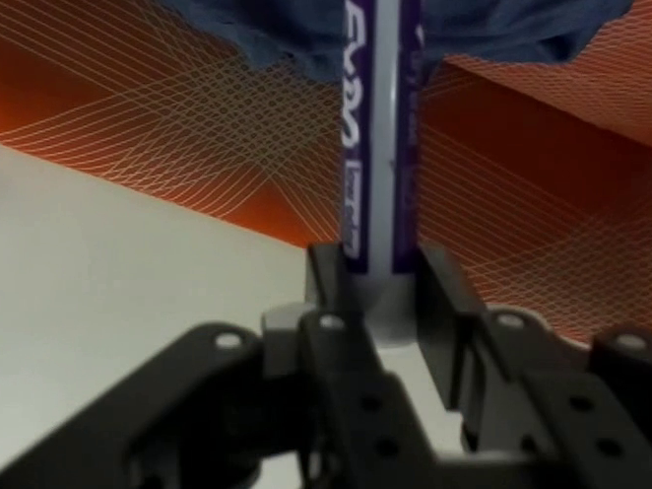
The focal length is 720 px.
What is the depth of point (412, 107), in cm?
16.2
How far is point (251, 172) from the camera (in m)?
1.097
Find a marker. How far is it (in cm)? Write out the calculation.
Location: (383, 120)
Edges: (342, 73), (419, 75)
Span in pixels = sqrt((419 - 342)^2 + (75 - 73)^2) = 77 px
Physical span: about 1.7 cm
Depth = focal length * physical span / span in pixels = 720 * 1.7 / 77 = 15.9 cm
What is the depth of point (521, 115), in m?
1.180
